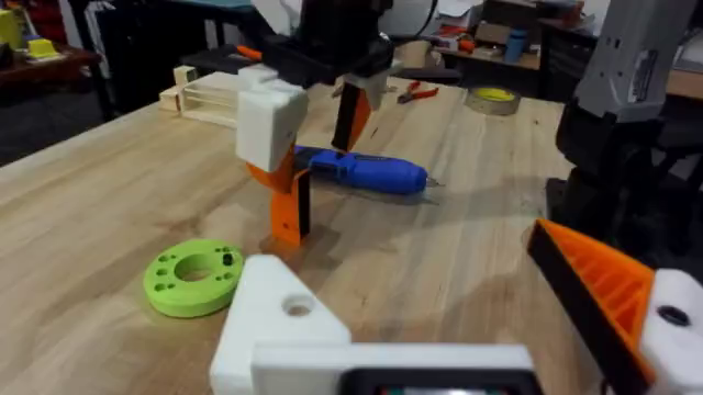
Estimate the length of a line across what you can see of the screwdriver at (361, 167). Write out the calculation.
Actual span ≈ 4.3 cm
Edges: (359, 187), (364, 155)
Apparent span = √((364 - 359)² + (187 - 155)²) = 32 px
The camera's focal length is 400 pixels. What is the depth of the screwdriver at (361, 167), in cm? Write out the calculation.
Depth = focal length · actual span / apparent span = 400 · 4.3 / 32 = 53.8 cm
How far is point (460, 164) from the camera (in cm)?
61.1
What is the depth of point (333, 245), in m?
0.436
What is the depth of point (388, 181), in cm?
50.5
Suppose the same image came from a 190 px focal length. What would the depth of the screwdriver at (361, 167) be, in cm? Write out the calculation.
Depth = focal length · actual span / apparent span = 190 · 4.3 / 32 = 25.5 cm
